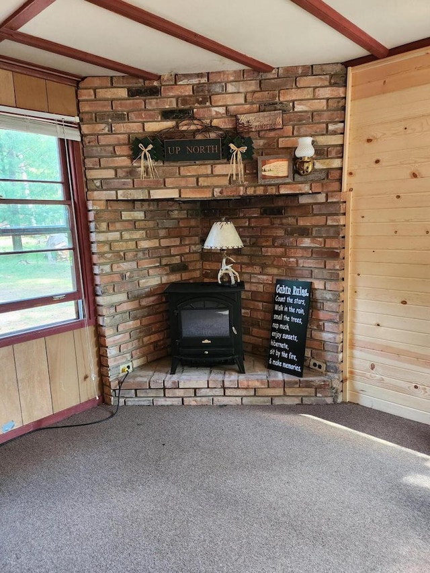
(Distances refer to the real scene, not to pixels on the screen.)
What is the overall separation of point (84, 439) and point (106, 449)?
0.71 ft

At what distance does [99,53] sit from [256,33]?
0.94 m

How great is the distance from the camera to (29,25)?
1.85 m

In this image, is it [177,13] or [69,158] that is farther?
[69,158]

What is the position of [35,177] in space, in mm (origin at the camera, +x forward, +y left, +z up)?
(2516, 1223, 748)

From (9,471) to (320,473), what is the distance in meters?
1.80

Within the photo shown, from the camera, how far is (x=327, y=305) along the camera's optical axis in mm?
2812

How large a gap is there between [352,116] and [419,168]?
1.93 ft

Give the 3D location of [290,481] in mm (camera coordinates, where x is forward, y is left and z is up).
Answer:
(2002, -411, -1063)

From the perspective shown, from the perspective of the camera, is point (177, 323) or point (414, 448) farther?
point (177, 323)

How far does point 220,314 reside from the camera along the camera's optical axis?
2.91m

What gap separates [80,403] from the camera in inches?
111

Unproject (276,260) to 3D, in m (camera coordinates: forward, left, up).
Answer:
(3.07, -0.51, 0.22)

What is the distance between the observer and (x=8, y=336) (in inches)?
95.1

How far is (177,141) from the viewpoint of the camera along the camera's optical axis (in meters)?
2.61

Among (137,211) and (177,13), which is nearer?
(177,13)

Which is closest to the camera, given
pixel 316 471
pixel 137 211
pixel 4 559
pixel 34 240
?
pixel 4 559

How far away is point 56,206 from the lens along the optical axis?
2.63 metres

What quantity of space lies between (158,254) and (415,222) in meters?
1.96

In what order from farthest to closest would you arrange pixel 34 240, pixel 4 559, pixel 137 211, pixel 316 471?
pixel 137 211 → pixel 34 240 → pixel 316 471 → pixel 4 559

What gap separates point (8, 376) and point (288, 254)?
7.23ft

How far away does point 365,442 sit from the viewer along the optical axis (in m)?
2.33

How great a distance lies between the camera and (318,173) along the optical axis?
2.61 m
